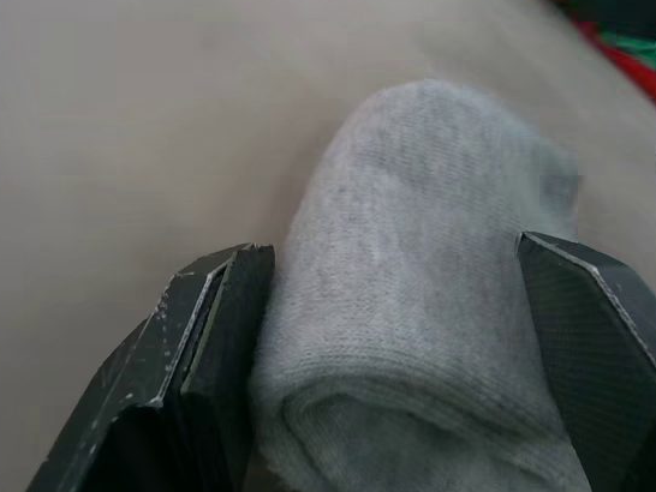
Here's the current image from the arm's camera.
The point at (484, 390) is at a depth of 7.6 centimetres.
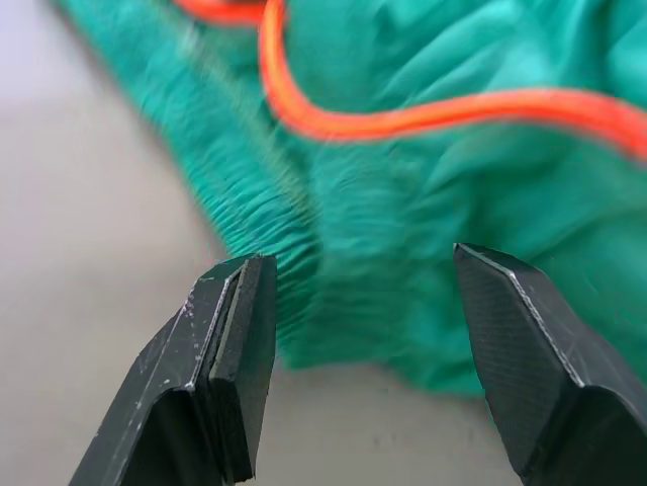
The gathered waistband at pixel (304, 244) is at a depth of 9.5 centimetres.
